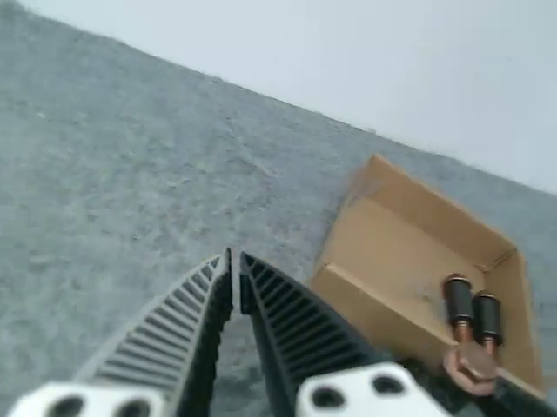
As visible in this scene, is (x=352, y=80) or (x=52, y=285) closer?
(x=52, y=285)

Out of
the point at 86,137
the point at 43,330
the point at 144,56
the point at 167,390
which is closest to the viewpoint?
the point at 167,390

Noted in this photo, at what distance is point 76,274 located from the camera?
0.23 meters

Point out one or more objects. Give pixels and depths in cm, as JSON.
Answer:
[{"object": "box", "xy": [409, 218], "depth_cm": 38.2}]

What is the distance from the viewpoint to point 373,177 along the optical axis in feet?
1.24

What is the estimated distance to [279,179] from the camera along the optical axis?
0.36 meters

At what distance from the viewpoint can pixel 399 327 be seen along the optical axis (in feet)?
0.81

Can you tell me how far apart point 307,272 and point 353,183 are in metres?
0.13

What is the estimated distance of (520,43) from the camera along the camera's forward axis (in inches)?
16.59

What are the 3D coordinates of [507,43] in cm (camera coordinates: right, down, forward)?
(24.8, -17.9, 42.1)

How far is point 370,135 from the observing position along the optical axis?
47.7 cm

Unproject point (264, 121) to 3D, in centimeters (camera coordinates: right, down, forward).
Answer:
(-1.3, -9.4, 41.4)

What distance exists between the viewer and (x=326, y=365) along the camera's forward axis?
0.08 m

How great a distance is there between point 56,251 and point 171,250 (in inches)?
2.61

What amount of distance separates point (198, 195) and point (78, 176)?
8.5 centimetres

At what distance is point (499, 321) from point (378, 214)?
0.13m

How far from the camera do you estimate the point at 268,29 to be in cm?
42.0

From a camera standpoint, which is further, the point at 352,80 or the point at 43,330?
the point at 352,80
